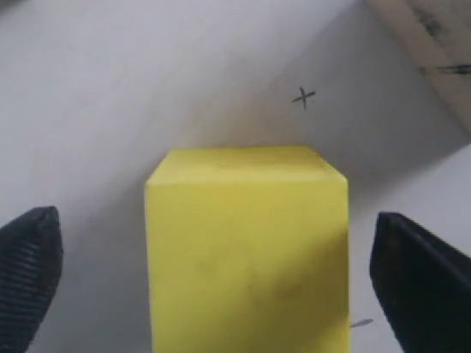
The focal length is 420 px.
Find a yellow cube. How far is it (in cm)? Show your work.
Location: (248, 224)
Edge pixels: (148, 251), (347, 249)
Apparent span = √((347 − 148)² + (251 − 249)²) = 199 px
True span ≈ 5.8 cm
Distance from the camera = focal length × true span ÷ apparent span = 420 × 5.8 ÷ 199 = 12.2 cm
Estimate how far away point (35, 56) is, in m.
0.179
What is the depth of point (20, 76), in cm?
18.0
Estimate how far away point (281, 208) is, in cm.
12.4
